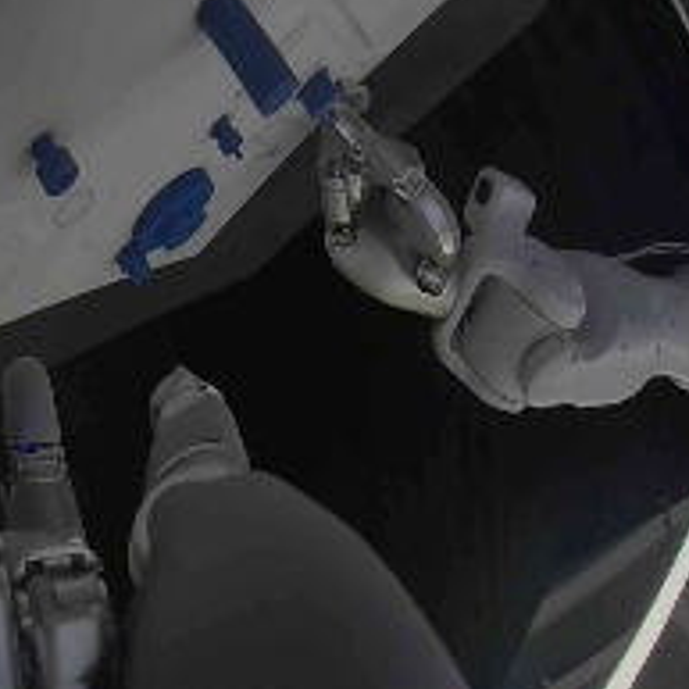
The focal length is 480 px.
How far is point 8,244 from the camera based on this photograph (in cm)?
18.0

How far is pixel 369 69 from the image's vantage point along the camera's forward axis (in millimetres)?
379

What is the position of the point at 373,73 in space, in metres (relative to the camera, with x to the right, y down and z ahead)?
(0.034, -0.183, 0.409)

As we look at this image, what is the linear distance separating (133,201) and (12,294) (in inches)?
3.18

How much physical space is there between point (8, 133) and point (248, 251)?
0.52 meters

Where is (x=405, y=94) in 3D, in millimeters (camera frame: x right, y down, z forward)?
(80, -225, 552)

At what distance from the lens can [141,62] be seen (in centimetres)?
14.9

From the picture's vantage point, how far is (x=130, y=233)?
0.29 m

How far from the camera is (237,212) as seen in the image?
0.45 meters

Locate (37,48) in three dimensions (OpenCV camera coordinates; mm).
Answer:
(-72, -68, 104)

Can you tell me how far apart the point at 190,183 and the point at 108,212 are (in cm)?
5.9

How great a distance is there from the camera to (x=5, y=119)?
111mm

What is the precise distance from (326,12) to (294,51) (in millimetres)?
25

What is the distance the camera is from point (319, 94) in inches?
11.75

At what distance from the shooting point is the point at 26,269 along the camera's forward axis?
21.0 centimetres

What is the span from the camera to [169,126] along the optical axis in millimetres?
213

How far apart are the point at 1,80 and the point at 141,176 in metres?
0.14
